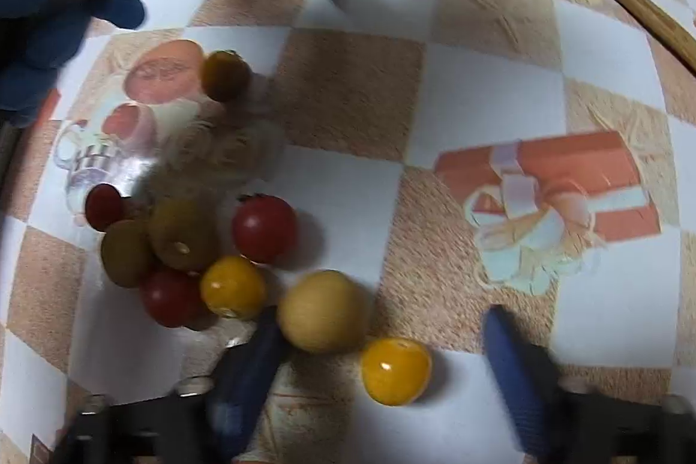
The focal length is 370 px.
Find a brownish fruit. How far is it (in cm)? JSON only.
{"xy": [128, 258], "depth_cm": 10.6}
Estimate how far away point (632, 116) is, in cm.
14.6
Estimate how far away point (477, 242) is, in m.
0.130
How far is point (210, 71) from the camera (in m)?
0.131
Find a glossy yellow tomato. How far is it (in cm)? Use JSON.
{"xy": [394, 366], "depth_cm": 10.3}
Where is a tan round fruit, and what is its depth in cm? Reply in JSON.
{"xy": [321, 314], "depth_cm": 10.2}
